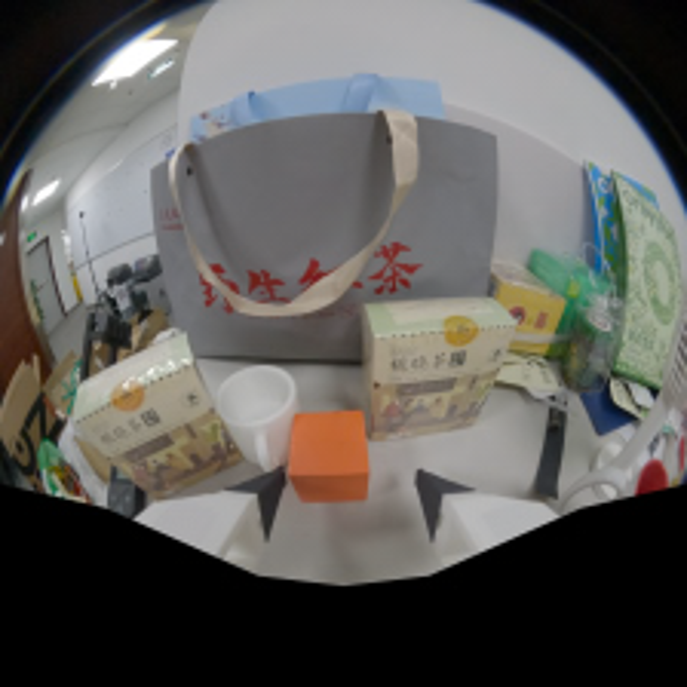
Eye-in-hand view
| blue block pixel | Blue block not visible |
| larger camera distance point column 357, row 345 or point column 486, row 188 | point column 357, row 345 |
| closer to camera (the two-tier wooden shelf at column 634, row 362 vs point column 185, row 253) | Two-tier wooden shelf not visible |
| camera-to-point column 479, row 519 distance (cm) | 6.6 |
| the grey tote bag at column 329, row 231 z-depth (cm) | 16.6 |
